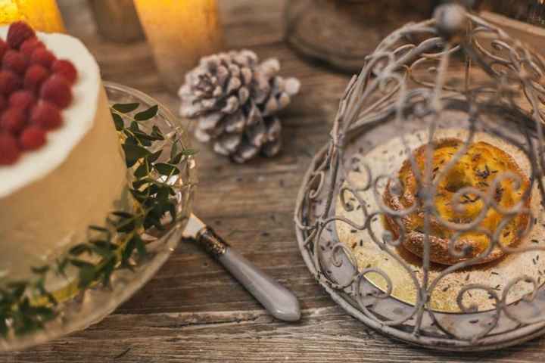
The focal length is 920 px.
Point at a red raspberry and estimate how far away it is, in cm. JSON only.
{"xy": [57, 91], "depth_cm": 53.4}
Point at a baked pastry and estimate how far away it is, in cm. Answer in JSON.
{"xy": [450, 184], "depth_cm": 61.8}
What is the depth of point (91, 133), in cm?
53.8
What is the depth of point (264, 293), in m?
0.634
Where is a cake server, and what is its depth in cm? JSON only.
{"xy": [247, 272], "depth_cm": 64.4}
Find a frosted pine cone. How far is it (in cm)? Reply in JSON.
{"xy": [238, 103], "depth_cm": 70.8}
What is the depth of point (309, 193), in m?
0.674
